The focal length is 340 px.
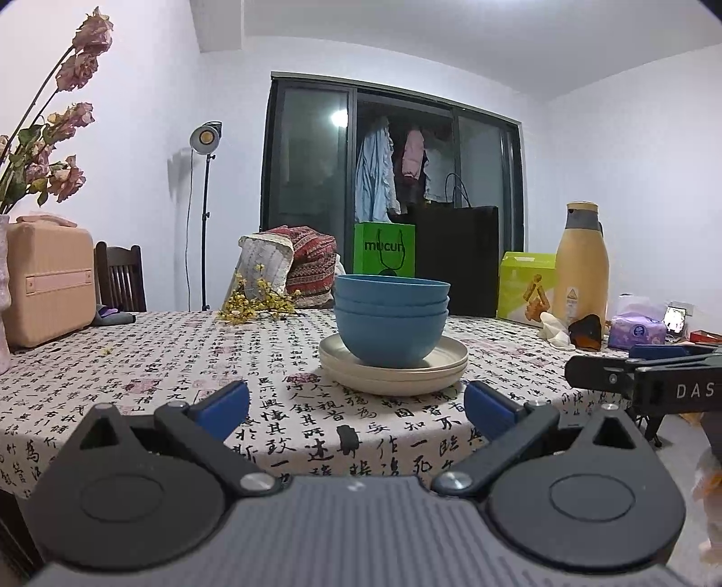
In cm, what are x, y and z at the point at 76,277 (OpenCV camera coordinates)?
(-65.5, -5.2, 57.9)

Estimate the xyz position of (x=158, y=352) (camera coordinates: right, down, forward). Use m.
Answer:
(-0.356, 0.093, 0.522)

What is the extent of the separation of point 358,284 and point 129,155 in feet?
4.74

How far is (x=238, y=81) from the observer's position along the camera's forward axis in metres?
2.11

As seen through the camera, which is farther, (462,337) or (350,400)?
(462,337)

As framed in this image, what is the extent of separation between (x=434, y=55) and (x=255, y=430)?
10.965ft

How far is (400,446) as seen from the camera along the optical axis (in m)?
0.29

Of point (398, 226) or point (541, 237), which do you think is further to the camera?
point (541, 237)

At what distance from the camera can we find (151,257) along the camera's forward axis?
5.295 feet

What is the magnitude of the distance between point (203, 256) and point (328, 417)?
195.4 centimetres

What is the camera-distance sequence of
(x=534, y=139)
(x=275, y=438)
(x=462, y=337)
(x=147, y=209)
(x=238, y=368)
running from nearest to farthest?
1. (x=275, y=438)
2. (x=238, y=368)
3. (x=462, y=337)
4. (x=147, y=209)
5. (x=534, y=139)

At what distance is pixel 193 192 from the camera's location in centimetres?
195.6

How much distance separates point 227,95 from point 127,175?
4.433ft

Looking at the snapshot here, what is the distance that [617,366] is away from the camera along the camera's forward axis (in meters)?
0.14

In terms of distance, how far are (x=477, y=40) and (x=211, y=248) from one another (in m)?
2.82

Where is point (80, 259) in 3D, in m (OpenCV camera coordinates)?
(-0.662, -0.098, 0.598)

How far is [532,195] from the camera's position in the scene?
293.7cm

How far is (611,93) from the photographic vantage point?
6.615 feet

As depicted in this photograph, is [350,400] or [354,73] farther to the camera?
[354,73]

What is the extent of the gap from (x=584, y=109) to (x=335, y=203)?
268.6cm

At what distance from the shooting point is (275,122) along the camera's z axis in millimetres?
2308

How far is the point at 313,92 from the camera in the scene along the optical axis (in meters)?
2.38

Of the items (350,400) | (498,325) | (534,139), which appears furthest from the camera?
(534,139)
